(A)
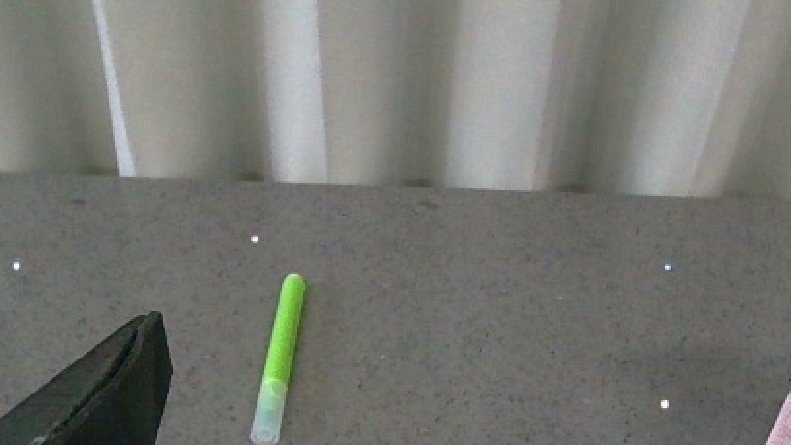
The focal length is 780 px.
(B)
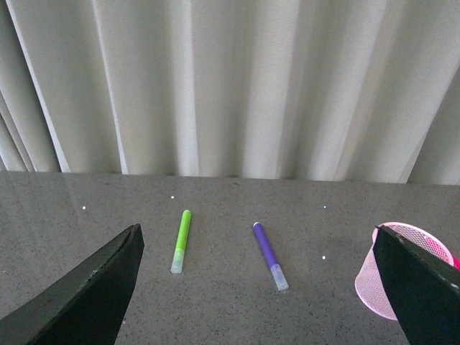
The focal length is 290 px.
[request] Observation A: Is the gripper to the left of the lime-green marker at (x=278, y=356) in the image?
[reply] no
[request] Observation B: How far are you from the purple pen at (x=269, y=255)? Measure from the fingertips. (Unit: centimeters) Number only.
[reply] 37.4
